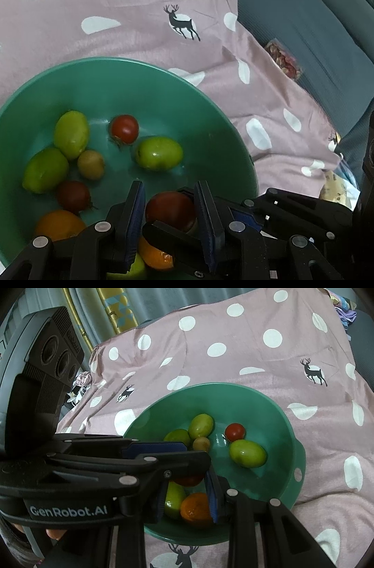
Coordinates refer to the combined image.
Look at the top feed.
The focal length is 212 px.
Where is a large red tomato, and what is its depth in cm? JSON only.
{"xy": [170, 210], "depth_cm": 11.0}
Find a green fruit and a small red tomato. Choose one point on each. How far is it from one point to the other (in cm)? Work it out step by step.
Green fruit: pixel (160, 153), depth ≈ 20.0 cm
Small red tomato: pixel (123, 128), depth ≈ 20.8 cm
Offset in the image plane ≈ 4.3 cm
Depth offset = 20.8 - 20.0 = 0.8 cm
Total distance = sqrt(offset in the image plane^2 + depth offset^2) = sqrt(4.3^2 + 0.8^2) = 4.4 cm
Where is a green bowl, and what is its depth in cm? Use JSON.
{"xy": [11, 117], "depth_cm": 12.1}
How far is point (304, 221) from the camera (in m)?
0.10
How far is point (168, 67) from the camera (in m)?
0.33
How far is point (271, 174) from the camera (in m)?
0.30
